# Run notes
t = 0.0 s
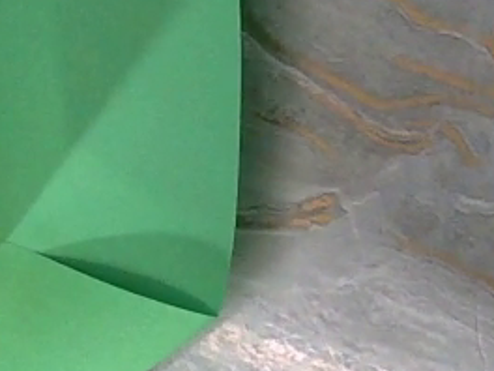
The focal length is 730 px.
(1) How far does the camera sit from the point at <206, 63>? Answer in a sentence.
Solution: In this image, the depth of the point at <206, 63> is roughly 14.0 centimetres.
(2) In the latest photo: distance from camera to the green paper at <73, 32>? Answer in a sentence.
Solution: The camera is separated from the green paper at <73, 32> by 15.3 centimetres.
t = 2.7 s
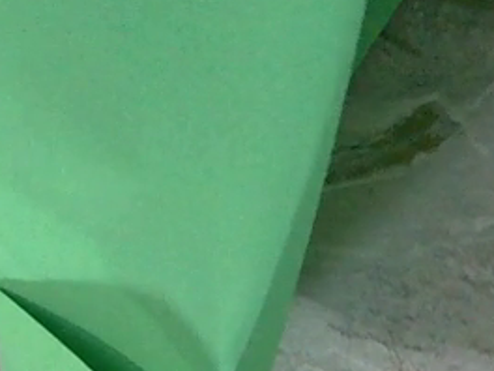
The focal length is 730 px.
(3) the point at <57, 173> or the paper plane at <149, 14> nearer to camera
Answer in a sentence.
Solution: Comparing the point at <57, 173> with the paper plane at <149, 14>, the nearer to the camera is the paper plane at <149, 14>.
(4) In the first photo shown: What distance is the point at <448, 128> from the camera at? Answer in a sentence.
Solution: The point at <448, 128> appears at a camera distance of 12.7 centimetres.
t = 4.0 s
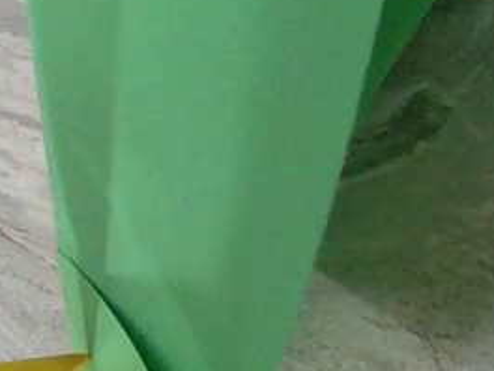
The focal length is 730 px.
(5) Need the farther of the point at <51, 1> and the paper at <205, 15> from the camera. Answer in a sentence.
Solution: Between the point at <51, 1> and the paper at <205, 15>, the one lying at greater depth is the point at <51, 1>.
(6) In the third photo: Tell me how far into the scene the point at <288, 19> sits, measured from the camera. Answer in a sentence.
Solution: The point at <288, 19> has a depth from the camera of 9.0 centimetres.
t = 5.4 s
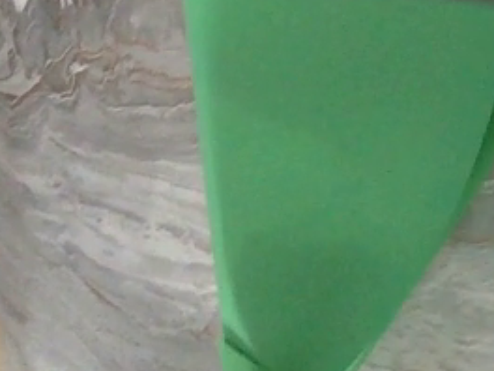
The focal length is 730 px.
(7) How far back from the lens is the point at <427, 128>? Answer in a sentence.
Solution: Measured from the camera, the point at <427, 128> is 13.3 centimetres away.
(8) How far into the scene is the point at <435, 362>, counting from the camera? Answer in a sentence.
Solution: The distance between the lens and the point at <435, 362> is 15.8 centimetres.
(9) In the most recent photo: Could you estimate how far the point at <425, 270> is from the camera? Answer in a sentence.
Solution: The point at <425, 270> sits 15.1 centimetres from the camera.
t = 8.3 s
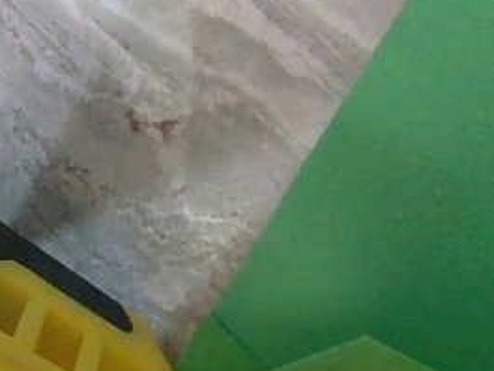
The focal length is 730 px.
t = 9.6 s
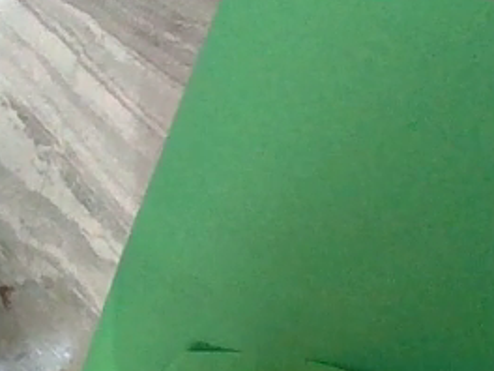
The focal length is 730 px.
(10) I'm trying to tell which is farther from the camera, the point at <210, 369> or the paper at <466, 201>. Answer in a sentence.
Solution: Of the point at <210, 369> and the paper at <466, 201>, the more distant from the viewpoint is the point at <210, 369>.
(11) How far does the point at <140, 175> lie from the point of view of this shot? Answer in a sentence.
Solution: In camera coordinates, the point at <140, 175> has a depth of 10.8 centimetres.
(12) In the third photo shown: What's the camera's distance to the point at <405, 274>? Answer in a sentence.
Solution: Seen from the camera, the point at <405, 274> lies at a depth of 10.8 centimetres.
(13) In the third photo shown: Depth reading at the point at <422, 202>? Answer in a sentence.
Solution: The point at <422, 202> appears at a camera distance of 10.0 centimetres.
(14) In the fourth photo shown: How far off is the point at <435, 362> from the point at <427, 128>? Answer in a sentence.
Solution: From the point at <427, 128> to the point at <435, 362> it is 5.5 centimetres.
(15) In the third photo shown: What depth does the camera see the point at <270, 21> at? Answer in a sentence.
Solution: The camera sees the point at <270, 21> at a depth of 9.2 centimetres.
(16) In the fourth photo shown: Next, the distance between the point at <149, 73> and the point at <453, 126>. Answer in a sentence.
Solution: The 3D distance between the point at <149, 73> and the point at <453, 126> comes to 9.9 centimetres.
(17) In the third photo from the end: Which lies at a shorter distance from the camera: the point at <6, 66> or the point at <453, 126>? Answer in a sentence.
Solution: Between the point at <6, 66> and the point at <453, 126>, the lens is nearest to the point at <453, 126>.
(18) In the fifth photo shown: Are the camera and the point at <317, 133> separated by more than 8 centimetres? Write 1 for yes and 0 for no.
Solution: 1
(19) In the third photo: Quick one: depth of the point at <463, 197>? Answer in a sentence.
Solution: From the lens, the point at <463, 197> is about 9.5 centimetres away.
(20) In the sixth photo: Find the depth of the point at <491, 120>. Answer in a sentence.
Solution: The point at <491, 120> sits 7.6 centimetres from the camera.
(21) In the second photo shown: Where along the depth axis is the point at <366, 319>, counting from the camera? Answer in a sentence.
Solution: From where the picture was taken, the point at <366, 319> is about 11.2 centimetres away.
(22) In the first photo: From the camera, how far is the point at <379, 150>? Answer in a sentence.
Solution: From where the picture was taken, the point at <379, 150> is about 13.3 centimetres away.
